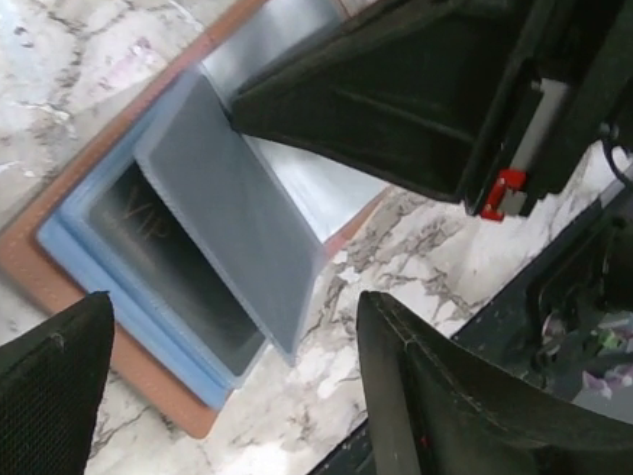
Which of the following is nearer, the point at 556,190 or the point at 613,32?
the point at 613,32

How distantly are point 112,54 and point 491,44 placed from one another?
11.3 centimetres

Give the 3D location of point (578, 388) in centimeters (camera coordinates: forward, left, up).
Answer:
(46.4, -18.5, -10.8)

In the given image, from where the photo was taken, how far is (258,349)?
0.234 metres

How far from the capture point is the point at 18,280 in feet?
0.582

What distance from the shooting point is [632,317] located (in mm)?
491

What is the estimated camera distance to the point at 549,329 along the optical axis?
40.7cm

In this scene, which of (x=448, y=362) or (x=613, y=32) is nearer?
(x=448, y=362)

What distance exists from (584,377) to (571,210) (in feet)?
0.414

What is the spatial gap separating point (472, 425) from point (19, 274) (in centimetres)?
14.7

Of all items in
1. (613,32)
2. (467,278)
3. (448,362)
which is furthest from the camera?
(467,278)

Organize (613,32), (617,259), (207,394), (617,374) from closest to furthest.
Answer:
1. (613,32)
2. (207,394)
3. (617,259)
4. (617,374)

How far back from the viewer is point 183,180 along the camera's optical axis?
18.7cm

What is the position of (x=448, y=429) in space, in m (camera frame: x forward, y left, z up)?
(0.083, -0.017, -0.025)

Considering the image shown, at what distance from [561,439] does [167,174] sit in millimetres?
141

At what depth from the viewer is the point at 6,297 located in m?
0.176

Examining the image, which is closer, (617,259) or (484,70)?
(484,70)

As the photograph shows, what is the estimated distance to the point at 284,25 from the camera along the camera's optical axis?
0.766 feet

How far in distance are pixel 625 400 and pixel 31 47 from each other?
517 millimetres

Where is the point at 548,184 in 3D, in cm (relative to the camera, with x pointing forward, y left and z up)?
(18.8, -6.7, 1.5)

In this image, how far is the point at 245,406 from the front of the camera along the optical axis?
0.817 ft

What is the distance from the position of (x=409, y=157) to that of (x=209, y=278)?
0.256 ft

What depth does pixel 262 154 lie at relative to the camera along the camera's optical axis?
230mm
